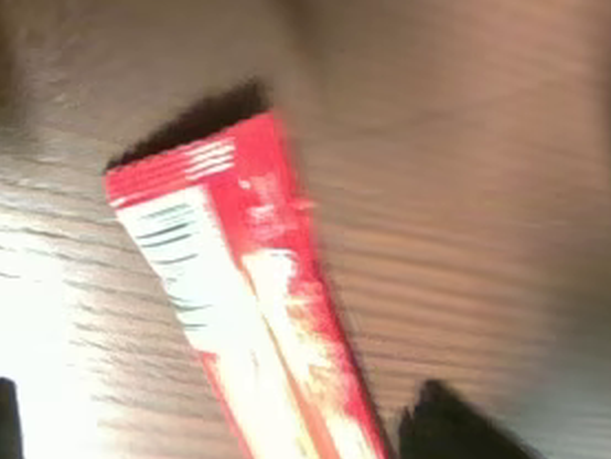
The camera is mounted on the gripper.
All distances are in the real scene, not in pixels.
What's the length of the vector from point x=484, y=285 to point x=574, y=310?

3.1 centimeters.

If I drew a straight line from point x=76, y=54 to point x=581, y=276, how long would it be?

13.6 centimeters.

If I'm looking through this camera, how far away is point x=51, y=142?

12.3 centimeters.

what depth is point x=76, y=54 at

11.9 centimeters.

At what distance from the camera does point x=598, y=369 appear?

20.8 centimeters.

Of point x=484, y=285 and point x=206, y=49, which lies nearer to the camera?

Point x=206, y=49.

